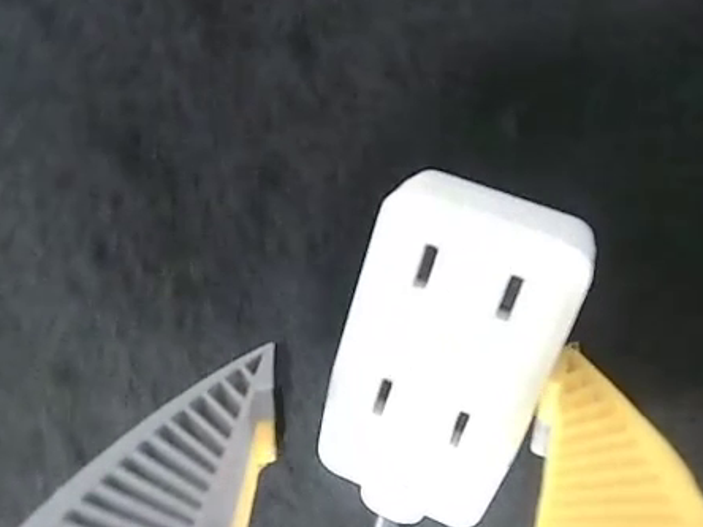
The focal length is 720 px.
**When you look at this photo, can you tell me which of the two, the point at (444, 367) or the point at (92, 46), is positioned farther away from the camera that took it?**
The point at (92, 46)

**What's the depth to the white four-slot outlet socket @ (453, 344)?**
Roughly 0.103 m

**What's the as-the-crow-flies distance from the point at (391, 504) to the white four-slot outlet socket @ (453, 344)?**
Roughly 0.030 m

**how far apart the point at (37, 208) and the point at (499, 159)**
Roughly 0.098 m

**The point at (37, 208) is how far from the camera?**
Roughly 0.153 m

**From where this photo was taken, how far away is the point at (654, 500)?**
Roughly 0.090 m

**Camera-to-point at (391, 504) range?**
Roughly 0.115 m

